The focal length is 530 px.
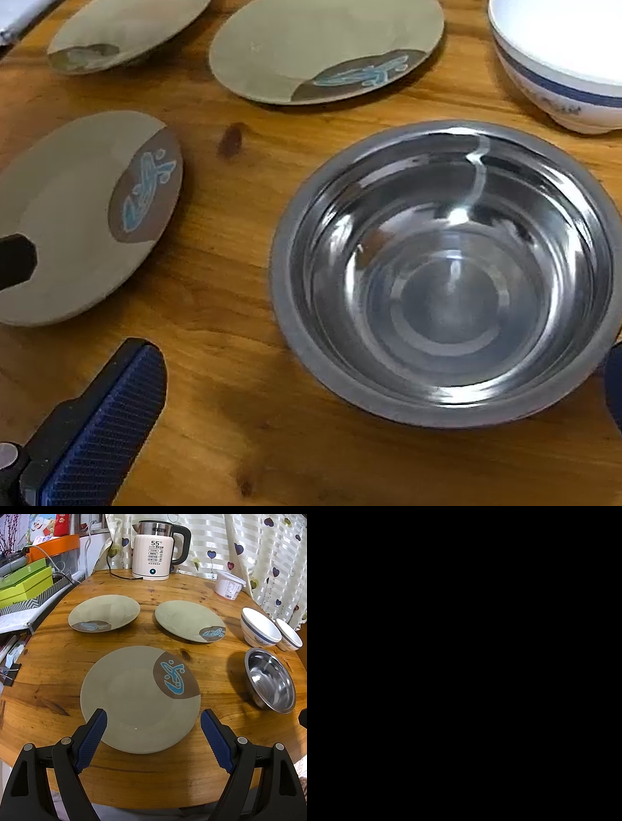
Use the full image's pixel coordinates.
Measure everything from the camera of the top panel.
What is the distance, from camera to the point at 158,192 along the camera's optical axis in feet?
0.867

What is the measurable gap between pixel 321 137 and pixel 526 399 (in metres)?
0.181

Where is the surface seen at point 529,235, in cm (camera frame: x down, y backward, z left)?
(-0.6, -20.0, -8.8)

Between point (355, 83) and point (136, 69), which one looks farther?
point (136, 69)

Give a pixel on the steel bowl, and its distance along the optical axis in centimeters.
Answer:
(452,269), 21.1 centimeters

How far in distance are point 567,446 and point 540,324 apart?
4.9 centimetres

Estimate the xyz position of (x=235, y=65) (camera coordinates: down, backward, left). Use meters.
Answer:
(-0.114, -0.308, 0.049)

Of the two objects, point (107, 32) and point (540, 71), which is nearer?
point (540, 71)

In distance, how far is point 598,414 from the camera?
0.168 metres

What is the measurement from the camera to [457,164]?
0.693ft

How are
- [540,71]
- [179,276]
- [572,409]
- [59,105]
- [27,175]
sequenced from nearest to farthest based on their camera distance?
1. [572,409]
2. [540,71]
3. [179,276]
4. [27,175]
5. [59,105]

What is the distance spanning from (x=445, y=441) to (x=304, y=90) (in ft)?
0.630

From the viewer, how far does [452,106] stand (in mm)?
272

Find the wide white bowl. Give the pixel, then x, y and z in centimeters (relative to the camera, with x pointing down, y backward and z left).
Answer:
(597, 46), at (-10.9, -23.7, -15.3)

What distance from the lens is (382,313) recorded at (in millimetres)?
206

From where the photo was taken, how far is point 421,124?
0.213 metres

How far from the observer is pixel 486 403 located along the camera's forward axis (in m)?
0.144

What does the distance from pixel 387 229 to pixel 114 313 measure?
0.443ft

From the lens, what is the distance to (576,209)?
182 millimetres
